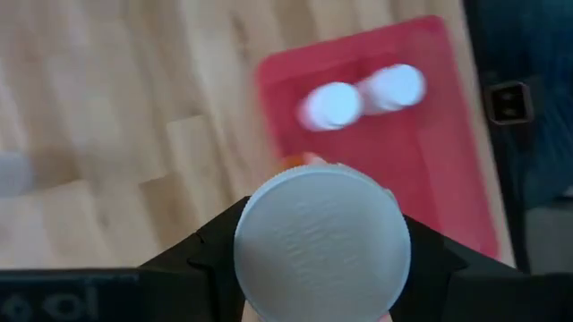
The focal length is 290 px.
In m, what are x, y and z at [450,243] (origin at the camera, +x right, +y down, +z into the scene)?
(0.040, 0.020, 0.071)

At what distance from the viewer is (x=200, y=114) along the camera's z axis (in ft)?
0.96

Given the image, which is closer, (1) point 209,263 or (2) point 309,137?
(1) point 209,263

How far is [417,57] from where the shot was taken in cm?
33.2

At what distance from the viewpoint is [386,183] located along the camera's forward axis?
333 millimetres

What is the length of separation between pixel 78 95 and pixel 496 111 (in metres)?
0.45

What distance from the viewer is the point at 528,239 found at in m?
0.38

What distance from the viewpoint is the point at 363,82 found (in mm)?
286

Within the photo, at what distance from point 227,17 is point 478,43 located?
0.29 m

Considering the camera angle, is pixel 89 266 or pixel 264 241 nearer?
pixel 264 241

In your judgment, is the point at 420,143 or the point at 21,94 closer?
the point at 21,94

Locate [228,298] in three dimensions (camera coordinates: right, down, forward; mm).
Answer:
(-15, 34, 74)

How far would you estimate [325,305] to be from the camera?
0.08 m

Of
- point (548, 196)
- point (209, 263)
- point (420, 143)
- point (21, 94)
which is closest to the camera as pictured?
point (209, 263)

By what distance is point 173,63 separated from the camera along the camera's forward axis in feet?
0.93

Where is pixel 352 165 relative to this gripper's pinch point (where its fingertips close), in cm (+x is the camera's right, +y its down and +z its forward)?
(6.1, -1.7, 21.5)

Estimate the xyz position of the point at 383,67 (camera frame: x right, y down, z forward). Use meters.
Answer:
(0.107, -0.109, 0.326)

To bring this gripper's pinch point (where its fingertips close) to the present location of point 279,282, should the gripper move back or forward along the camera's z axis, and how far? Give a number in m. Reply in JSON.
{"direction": "back", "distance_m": 0.030}

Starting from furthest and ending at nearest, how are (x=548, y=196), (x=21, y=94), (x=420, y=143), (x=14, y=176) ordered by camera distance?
1. (x=548, y=196)
2. (x=420, y=143)
3. (x=21, y=94)
4. (x=14, y=176)

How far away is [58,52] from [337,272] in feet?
1.05

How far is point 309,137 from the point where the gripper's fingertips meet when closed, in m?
0.21

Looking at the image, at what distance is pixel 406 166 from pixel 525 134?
142 mm

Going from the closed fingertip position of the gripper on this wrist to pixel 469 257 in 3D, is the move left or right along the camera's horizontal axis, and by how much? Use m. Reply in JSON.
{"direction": "right", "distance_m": 0.031}

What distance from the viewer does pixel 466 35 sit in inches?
13.49

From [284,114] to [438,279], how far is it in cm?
25.8

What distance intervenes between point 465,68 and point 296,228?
364 millimetres

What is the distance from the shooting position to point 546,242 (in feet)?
1.24
